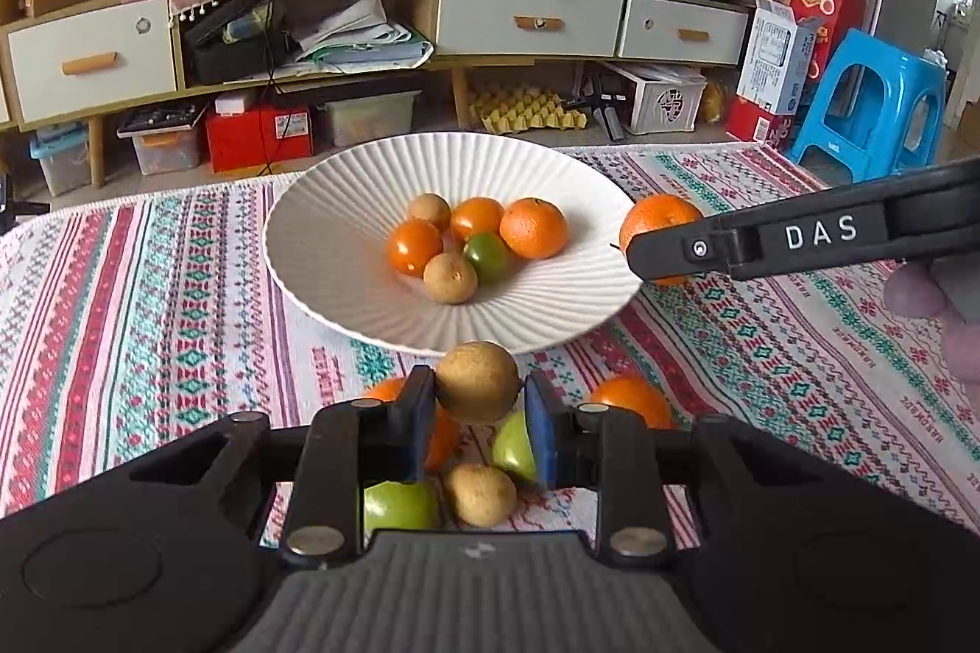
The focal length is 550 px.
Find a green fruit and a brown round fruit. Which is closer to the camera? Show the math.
Green fruit: at (401, 506), depth ~ 18.1 cm
Brown round fruit: at (477, 381), depth ~ 14.3 cm
Depths: 14.3 < 18.1
Closer: brown round fruit
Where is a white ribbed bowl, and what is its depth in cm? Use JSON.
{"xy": [333, 252], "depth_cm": 29.2}
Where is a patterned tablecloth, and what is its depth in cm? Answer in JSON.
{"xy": [127, 282], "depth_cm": 29.3}
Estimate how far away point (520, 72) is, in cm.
144.0
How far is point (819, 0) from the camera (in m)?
1.252
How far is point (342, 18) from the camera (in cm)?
104.5
